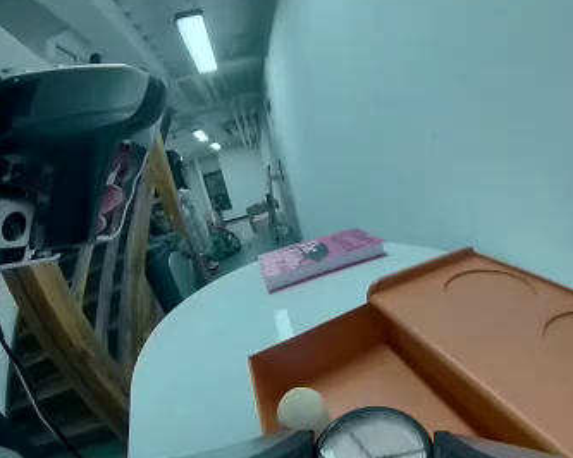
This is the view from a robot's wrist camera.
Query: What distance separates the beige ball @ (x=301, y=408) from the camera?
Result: 0.144 meters
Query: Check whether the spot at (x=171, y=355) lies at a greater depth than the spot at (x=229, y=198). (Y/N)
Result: N
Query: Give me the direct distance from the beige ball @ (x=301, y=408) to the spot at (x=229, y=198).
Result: 4.549 meters
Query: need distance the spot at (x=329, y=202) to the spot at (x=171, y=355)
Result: 1.183 meters
